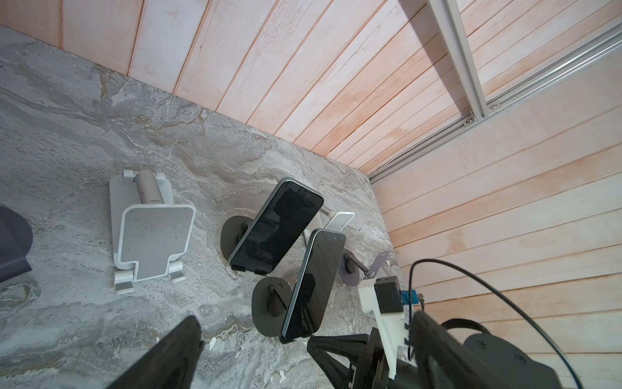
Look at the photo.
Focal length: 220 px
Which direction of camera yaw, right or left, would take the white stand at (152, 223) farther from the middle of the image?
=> right
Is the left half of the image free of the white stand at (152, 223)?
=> no
